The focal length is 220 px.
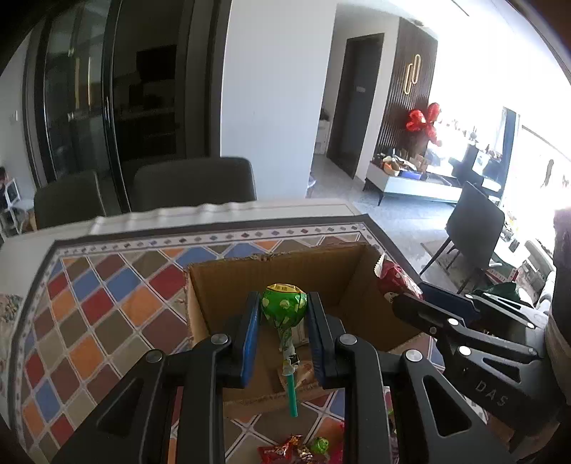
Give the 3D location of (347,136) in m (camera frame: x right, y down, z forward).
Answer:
(0.963, -1.594, 2.936)

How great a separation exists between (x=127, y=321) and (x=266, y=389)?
255mm

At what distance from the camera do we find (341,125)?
9.896 feet

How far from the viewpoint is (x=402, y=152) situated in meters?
2.179

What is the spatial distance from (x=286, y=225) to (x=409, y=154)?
250.9 centimetres

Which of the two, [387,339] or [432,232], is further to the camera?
[432,232]

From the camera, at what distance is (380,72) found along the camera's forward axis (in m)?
1.753

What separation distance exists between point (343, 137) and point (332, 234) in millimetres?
3091

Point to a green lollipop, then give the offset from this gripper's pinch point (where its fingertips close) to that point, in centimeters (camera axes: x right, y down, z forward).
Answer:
(284, 306), offset (0.1, -0.4, -2.7)

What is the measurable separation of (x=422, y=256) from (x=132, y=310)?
2.040m

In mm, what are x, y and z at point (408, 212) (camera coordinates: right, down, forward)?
(1473, -355, 2266)

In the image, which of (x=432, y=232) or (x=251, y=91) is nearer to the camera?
(x=251, y=91)

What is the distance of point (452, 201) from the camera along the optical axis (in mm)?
2550

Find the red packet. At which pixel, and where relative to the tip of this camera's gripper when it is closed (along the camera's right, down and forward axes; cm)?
(393, 282), offset (7.2, -0.9, -0.2)

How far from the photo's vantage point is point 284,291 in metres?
0.110

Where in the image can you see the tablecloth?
[89,303]

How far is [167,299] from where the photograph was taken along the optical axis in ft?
1.112

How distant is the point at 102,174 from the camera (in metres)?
1.094

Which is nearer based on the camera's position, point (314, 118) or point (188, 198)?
point (188, 198)

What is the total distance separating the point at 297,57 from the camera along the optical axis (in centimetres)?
89.9

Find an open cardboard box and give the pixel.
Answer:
(228, 282)
